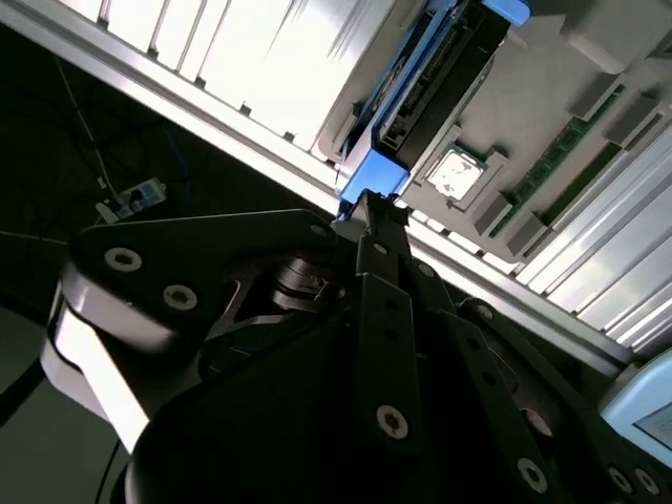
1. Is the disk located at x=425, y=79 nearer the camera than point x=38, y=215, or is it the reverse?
the disk located at x=425, y=79
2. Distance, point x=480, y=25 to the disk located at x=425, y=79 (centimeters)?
approx. 2.7 cm
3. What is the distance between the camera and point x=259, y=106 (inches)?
approx. 12.7 in
